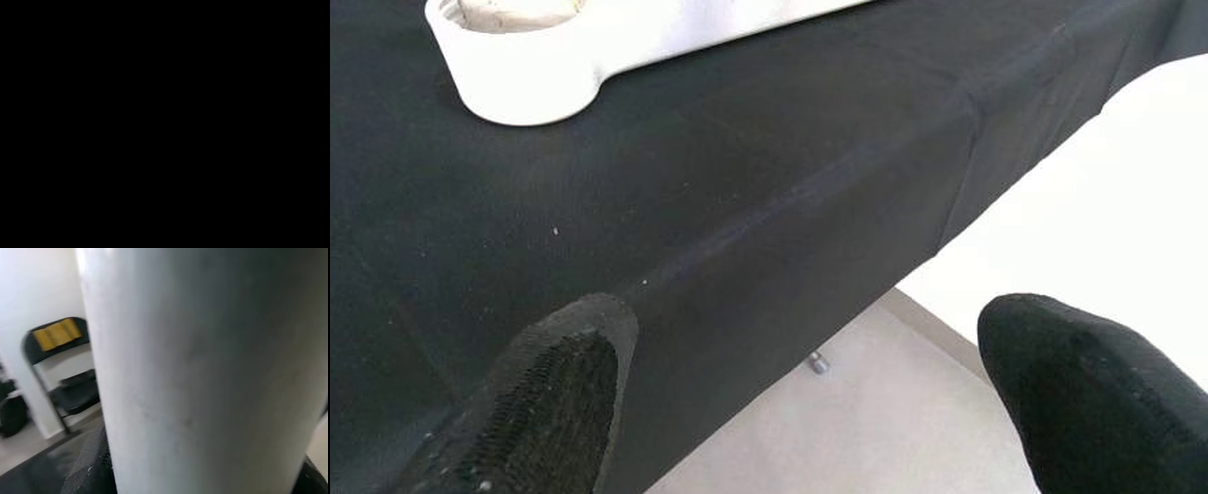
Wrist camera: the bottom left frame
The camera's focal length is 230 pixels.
Is the spot at pixel <25, 470> further away from the camera than the spot at pixel <249, 292>?
A: Yes B: No
A: Yes
how far is the spot at pixel <25, 470> from the thick white table leg located at <205, 371> in real life
A: 17 inches B: 11 inches
B: 11 inches
From this vantage point, how far off is the thick white table leg located at <205, 371>?
2 inches
is the spot at pixel <149, 324> closer than 0.7 inches to the camera
A: Yes B: No
B: No
Depth reading at the spot at pixel <254, 479>?
A: 2 inches B: 5 inches C: 3 inches D: 8 inches
A: 2 inches
What's the distance from my viewpoint to the spot at pixel <149, 375>?
A: 7 inches B: 2 inches C: 4 inches
B: 2 inches
